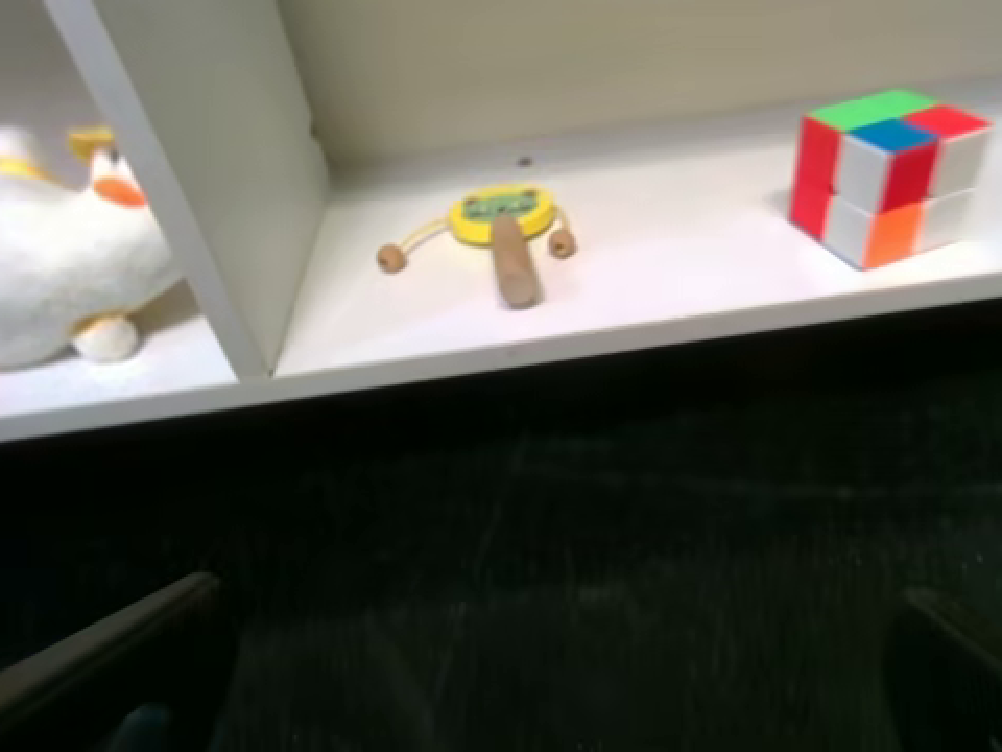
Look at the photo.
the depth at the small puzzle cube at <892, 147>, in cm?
Roughly 24.0 centimetres.

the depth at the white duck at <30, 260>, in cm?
Roughly 24.5 centimetres.

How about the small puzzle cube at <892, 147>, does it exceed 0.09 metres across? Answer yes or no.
No.

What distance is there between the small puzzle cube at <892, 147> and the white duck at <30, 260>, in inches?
Roughly 12.3 inches.

